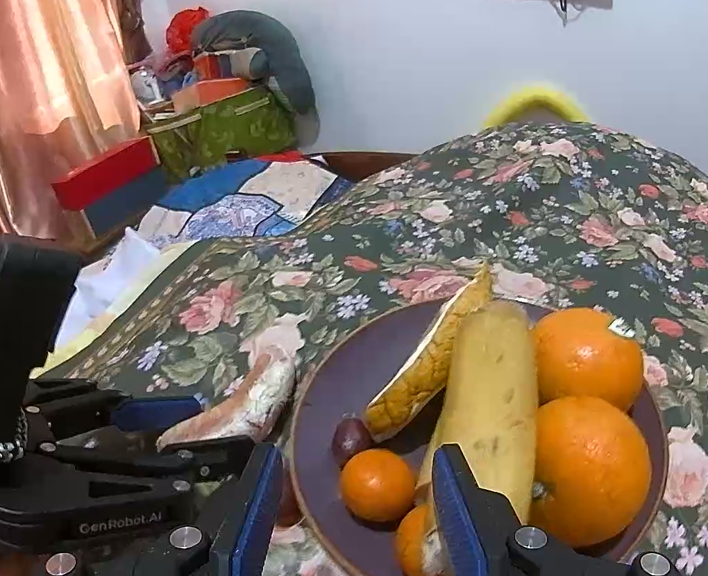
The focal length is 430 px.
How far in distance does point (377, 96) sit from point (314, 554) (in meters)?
1.59

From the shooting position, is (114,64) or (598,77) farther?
(114,64)

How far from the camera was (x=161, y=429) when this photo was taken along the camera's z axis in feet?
0.74

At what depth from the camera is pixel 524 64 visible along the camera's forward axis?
3.875 ft

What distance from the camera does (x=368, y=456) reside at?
0.18 metres

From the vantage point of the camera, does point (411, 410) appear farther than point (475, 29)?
No

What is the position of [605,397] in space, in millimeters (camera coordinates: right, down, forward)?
(113, 45, 164)

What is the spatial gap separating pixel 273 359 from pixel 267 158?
964 millimetres

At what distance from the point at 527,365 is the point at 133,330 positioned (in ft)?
1.12

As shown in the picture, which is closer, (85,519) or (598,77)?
(85,519)

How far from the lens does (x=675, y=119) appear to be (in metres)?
0.99

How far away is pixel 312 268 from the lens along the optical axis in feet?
1.18

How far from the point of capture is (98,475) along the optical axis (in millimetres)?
125

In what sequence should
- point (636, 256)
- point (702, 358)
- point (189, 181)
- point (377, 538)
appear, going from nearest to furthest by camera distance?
1. point (377, 538)
2. point (702, 358)
3. point (636, 256)
4. point (189, 181)

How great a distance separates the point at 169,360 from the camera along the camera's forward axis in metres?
0.28

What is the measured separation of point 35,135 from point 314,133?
3.848 feet

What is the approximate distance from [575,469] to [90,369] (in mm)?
361

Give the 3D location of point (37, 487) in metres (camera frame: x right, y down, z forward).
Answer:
(-0.106, 0.061, 0.102)

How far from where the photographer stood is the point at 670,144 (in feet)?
3.42

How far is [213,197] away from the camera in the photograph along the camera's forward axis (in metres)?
0.98

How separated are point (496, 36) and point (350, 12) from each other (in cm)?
53.3

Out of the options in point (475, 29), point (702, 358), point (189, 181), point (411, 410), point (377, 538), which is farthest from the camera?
point (475, 29)

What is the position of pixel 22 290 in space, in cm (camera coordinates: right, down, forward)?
(-9.9, -0.4, 10.1)
